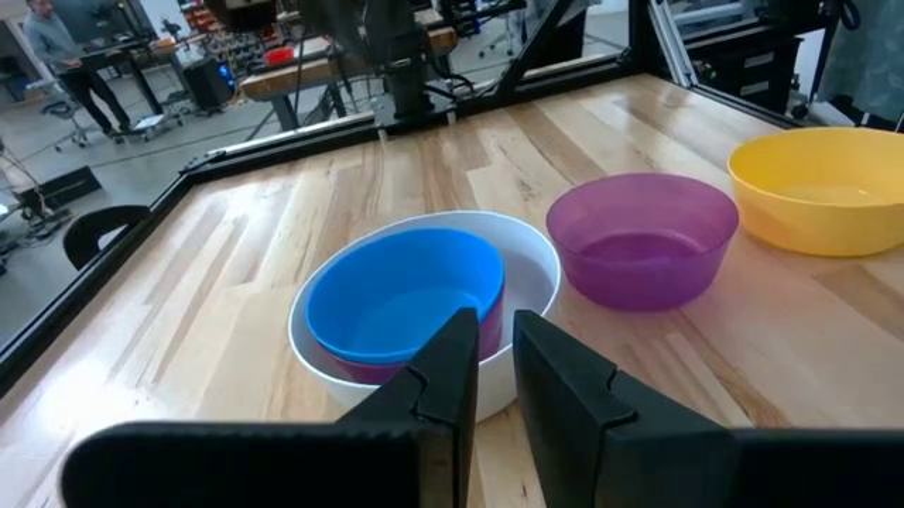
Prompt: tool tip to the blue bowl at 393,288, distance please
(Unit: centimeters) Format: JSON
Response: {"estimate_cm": 23.4}

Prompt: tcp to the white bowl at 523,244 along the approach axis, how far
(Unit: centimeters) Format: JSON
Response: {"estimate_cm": 19.4}

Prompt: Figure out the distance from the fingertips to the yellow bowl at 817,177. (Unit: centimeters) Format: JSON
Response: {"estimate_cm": 42.7}

